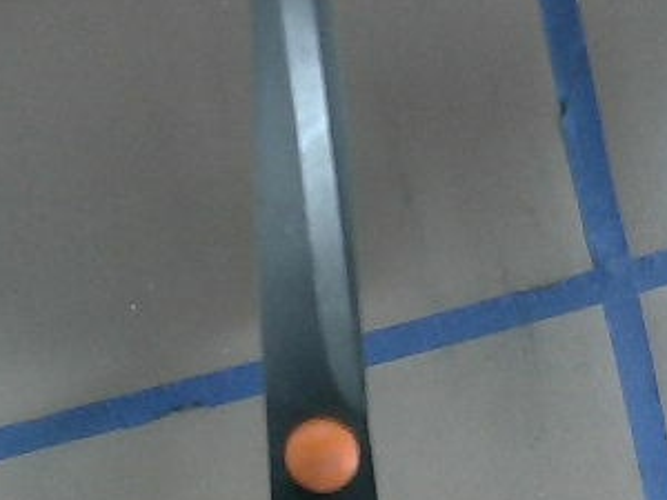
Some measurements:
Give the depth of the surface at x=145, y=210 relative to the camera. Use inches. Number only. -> 11.2
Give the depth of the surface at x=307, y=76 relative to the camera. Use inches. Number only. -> 5.5
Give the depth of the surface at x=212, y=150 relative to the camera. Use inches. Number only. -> 11.1
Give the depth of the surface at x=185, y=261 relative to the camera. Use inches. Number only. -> 11.3
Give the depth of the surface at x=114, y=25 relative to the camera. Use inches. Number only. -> 11.0
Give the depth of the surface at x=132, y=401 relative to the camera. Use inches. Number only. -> 11.4
